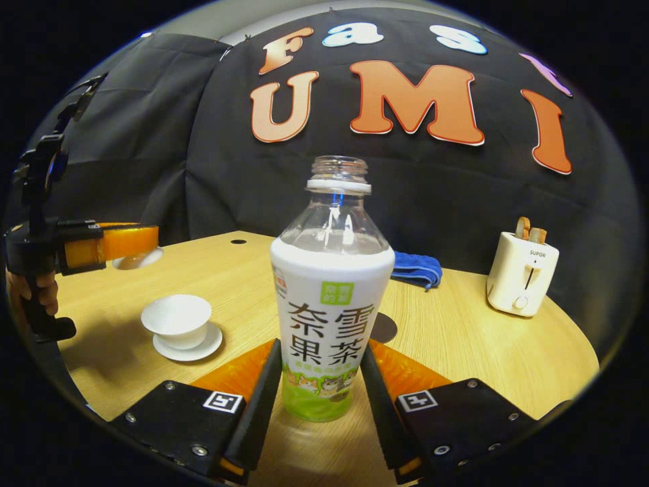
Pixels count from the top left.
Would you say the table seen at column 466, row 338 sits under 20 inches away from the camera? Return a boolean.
true
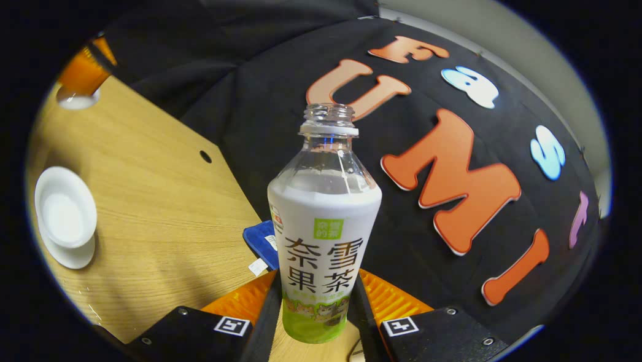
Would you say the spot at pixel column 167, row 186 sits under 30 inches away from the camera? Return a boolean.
true
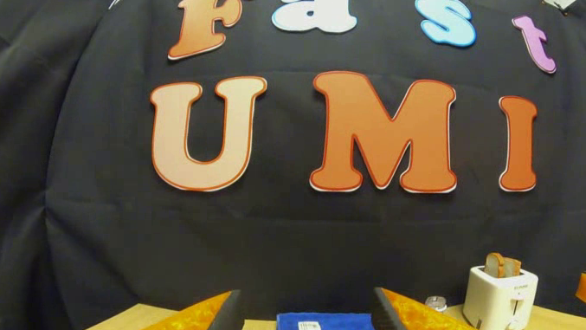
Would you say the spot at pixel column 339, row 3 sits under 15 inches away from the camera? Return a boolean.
false
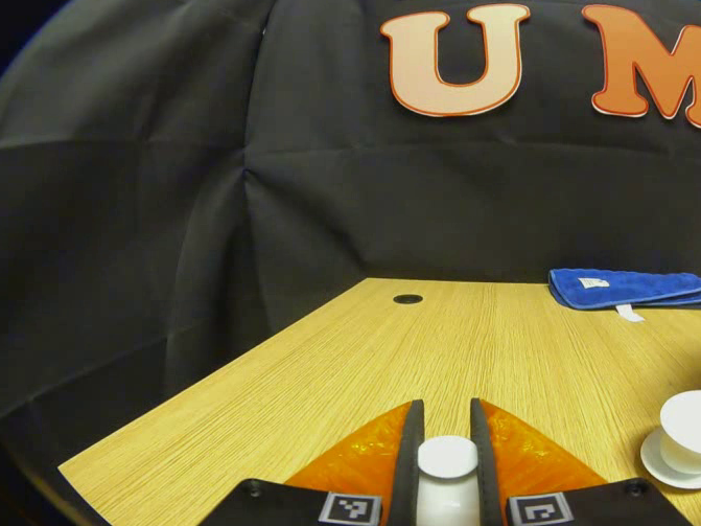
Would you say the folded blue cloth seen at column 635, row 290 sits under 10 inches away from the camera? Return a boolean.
false
